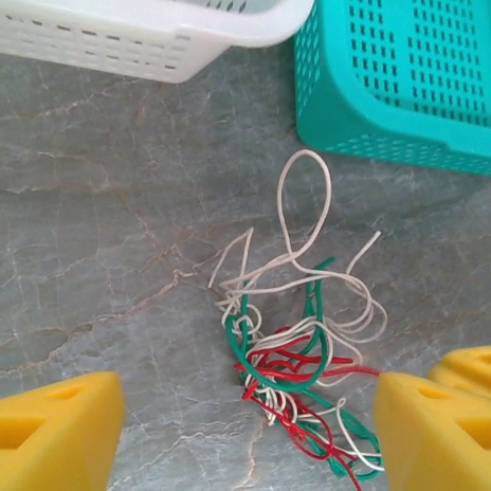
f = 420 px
Which way across the photo must the white basket near (159, 31) be dragged so that it reaches the teal basket near (443, 75)? Pick right or left.
A: right B: left
A: right
With the white basket near (159, 31) as the destination, does the teal basket near (443, 75) travel closer to the camera or farther from the camera?
A: closer B: farther
A: closer
